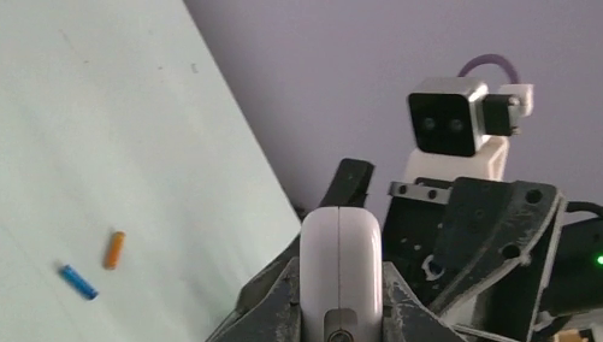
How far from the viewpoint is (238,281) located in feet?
2.391

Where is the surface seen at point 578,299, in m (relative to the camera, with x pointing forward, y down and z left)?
(0.289, 0.076, -0.165)

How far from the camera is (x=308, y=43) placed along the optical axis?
0.847m

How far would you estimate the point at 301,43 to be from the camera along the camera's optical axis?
2.797 ft

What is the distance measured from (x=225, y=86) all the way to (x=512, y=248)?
0.686 metres

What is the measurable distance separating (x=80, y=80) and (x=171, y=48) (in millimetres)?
180

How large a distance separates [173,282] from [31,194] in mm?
188

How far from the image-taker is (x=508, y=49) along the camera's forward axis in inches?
28.56

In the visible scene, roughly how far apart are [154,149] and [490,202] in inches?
20.27

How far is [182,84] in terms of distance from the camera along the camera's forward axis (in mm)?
776

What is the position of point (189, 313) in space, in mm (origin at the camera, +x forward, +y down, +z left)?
(642, 176, 136)

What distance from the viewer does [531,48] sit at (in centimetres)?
71.1

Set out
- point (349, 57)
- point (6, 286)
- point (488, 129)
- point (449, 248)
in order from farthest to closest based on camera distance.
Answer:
point (349, 57) > point (6, 286) > point (488, 129) > point (449, 248)

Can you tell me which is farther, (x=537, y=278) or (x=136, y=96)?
(x=136, y=96)

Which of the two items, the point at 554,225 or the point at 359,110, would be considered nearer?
the point at 554,225

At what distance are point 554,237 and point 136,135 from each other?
54.5 centimetres

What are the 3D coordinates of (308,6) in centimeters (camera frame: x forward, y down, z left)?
(82.6, -25.5, -1.4)

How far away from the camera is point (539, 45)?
0.705 m

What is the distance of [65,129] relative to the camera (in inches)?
23.39

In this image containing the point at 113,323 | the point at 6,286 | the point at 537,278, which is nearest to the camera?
the point at 537,278

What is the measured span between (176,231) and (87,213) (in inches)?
4.70

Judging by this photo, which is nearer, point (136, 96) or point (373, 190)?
point (136, 96)

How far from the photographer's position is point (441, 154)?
12.26 inches
